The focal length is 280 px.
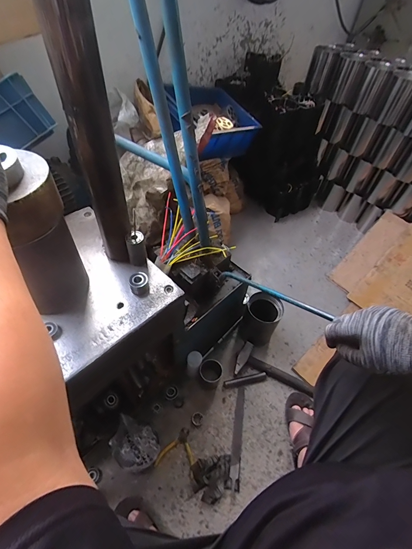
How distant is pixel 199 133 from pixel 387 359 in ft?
2.264

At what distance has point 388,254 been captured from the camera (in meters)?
1.165

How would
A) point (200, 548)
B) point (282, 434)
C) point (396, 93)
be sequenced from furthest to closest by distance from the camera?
point (396, 93) > point (282, 434) > point (200, 548)

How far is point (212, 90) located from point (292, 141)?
1.489 feet

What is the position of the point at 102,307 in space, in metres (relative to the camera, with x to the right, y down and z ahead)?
(-0.207, 0.066, 0.568)

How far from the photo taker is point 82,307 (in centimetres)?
55.8

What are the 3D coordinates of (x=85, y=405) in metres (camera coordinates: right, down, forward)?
(-0.306, 0.333, 0.722)

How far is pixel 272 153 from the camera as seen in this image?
4.253 feet

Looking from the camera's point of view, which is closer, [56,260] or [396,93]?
[56,260]

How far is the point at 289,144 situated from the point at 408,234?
69.1cm

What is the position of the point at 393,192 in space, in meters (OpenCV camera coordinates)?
(0.859, -0.377, 1.300)

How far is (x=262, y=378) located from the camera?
93.4 centimetres

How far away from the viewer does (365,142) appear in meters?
1.231

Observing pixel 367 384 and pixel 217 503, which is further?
pixel 217 503

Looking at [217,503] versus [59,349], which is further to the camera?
[217,503]

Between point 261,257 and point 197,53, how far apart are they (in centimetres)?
90.6

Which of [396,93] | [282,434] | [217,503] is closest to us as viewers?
[217,503]

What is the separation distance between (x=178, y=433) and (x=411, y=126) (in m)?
1.401

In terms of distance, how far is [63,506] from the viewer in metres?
0.169

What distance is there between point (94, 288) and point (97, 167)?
0.247 m

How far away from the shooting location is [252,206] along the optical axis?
1.496 meters

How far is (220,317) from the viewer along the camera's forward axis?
1004 mm

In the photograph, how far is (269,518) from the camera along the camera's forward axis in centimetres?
34.3
